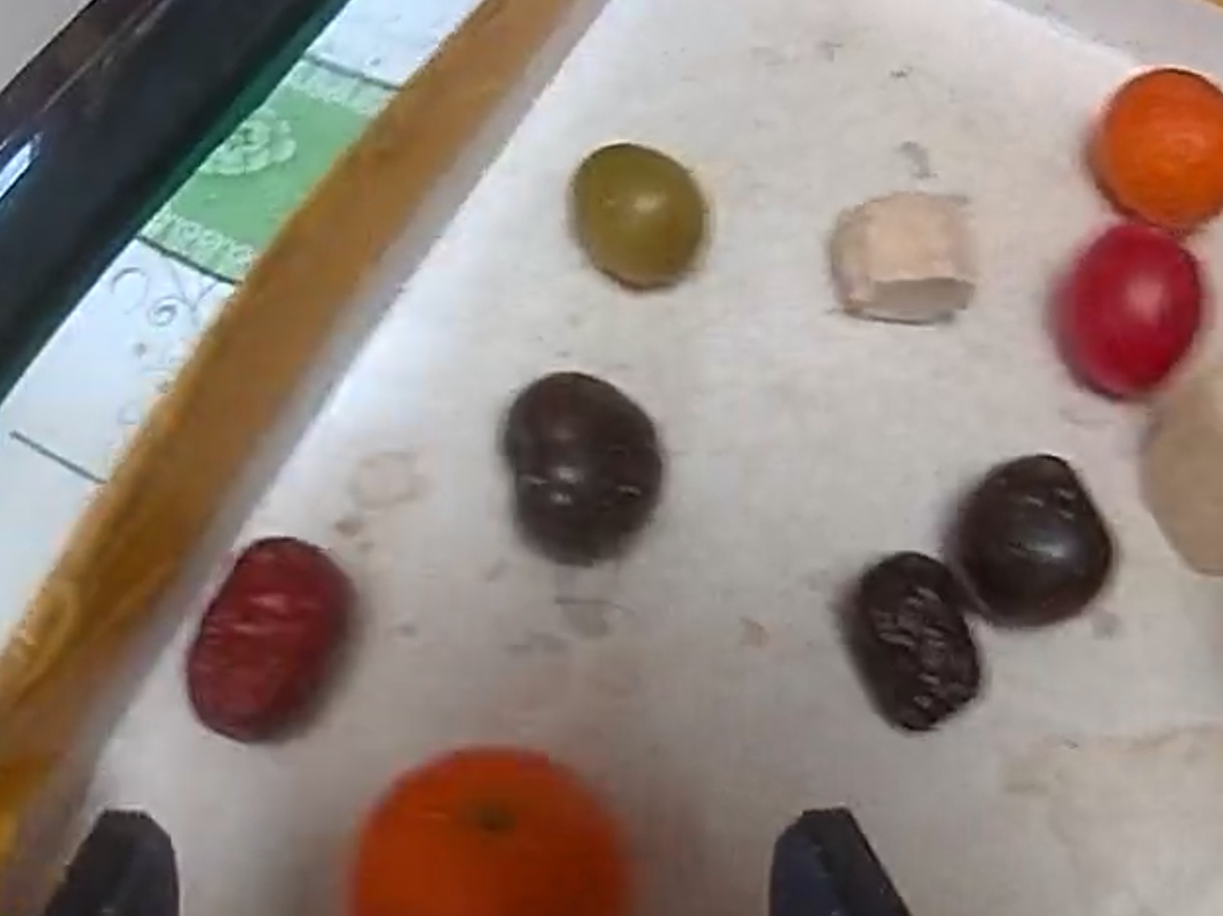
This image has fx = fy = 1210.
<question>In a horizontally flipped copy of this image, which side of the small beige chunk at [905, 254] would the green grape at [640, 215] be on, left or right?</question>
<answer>Right</answer>
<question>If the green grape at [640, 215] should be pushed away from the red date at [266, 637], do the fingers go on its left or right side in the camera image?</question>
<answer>Left</answer>
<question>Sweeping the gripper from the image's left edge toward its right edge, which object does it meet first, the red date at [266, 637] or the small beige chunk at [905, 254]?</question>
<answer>The red date</answer>
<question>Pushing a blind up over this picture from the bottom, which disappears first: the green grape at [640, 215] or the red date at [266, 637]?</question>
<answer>The red date</answer>
